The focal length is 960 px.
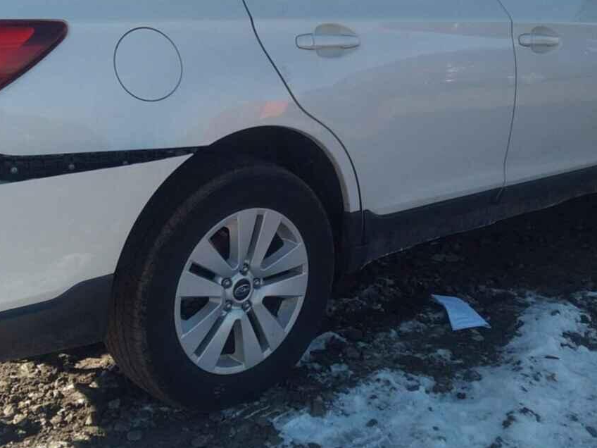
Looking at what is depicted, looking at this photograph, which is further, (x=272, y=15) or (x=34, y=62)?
(x=272, y=15)

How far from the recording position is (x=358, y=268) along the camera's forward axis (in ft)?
12.0

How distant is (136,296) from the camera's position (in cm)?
288

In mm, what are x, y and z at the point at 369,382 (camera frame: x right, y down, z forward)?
(250, 555, 3458)

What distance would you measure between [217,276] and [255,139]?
0.45 meters

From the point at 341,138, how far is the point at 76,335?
1098 mm

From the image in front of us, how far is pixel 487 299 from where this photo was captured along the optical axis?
4.18 m

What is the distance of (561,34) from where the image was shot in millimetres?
4008

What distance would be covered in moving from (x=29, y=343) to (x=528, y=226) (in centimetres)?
312

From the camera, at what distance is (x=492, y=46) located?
371 centimetres

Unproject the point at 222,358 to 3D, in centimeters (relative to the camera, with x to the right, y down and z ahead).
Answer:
(-25, 44, 320)

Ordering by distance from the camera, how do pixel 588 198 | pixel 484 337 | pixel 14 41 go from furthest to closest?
1. pixel 588 198
2. pixel 484 337
3. pixel 14 41

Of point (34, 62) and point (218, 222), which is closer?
point (34, 62)

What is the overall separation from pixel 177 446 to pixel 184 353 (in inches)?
11.9

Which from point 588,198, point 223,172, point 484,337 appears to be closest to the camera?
point 223,172

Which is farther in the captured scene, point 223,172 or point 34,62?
point 223,172

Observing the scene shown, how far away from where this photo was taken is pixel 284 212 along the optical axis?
3155mm

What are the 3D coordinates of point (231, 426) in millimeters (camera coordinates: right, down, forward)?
(-220, 656, 3195)

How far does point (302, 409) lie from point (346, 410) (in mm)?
147

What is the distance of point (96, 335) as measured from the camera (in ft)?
9.49

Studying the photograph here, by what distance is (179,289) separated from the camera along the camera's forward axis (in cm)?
295

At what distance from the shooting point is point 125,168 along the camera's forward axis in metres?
2.71

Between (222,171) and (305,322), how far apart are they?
687mm
